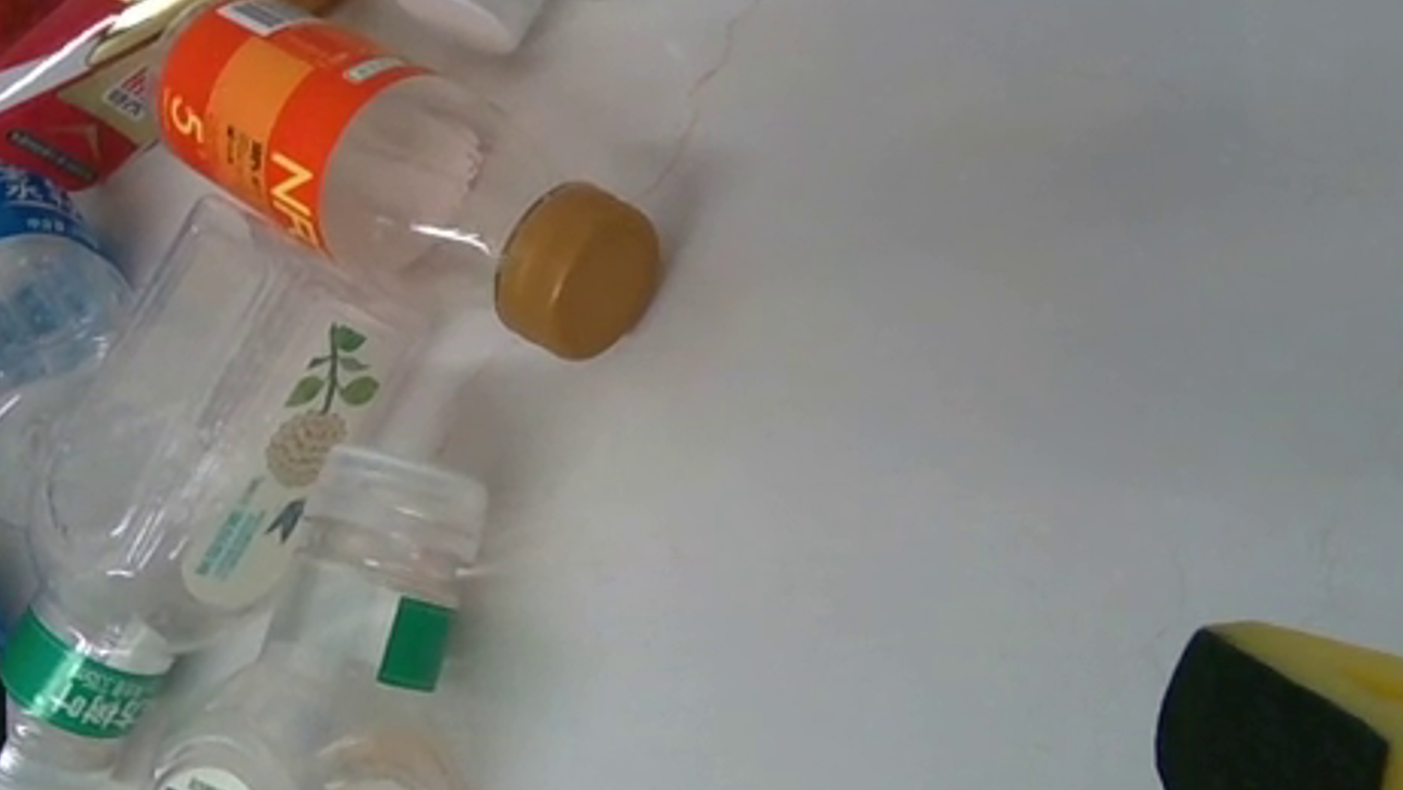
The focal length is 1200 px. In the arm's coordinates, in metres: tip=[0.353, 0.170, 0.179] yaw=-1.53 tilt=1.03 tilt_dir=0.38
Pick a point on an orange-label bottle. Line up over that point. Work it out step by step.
Orange-label bottle: at (259, 89)
Where the gripper would land: (998, 786)
Offset right in the image ≈ -0.150 m
Offset up in the image ≈ 0.168 m
Image right, in the arm's axes = (cos(yaw), sin(yaw)) = (cos(-1.53), sin(-1.53)) = (0.041, -0.999)
Image up, in the arm's axes = (-sin(yaw), cos(yaw)) = (0.999, 0.041)
Move = offset right × image right + offset up × image up = -0.150 × (0.041, -0.999) + 0.168 × (0.999, 0.041) = (0.162, 0.157) m
Target = tip + move = (0.353, 0.170) + (0.162, 0.157) = (0.515, 0.327) m
Distance to move = √(0.162² + 0.157²) = 0.226 m
Already lined up (within 0.02 m)? 0.226 ≥ 0.02, so no
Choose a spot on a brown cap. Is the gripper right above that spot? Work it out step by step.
Brown cap: at (584, 250)
Where the gripper would land: (998, 786)
Offset right in the image ≈ -0.066 m
Offset up in the image ≈ 0.110 m
Image right, in the arm's axes = (cos(yaw), sin(yaw)) = (cos(-1.53), sin(-1.53)) = (0.041, -0.999)
Image up, in the arm's axes = (-sin(yaw), cos(yaw)) = (0.999, 0.041)
Move = offset right × image right + offset up × image up = -0.066 × (0.041, -0.999) + 0.110 × (0.999, 0.041) = (0.107, 0.070) m
Target = tip + move = (0.353, 0.170) + (0.107, 0.070) = (0.460, 0.240) m
Distance to move = √(0.107² + 0.070²) = 0.128 m
Lined up (within 0.02 m)? 0.128 ≥ 0.02, so no
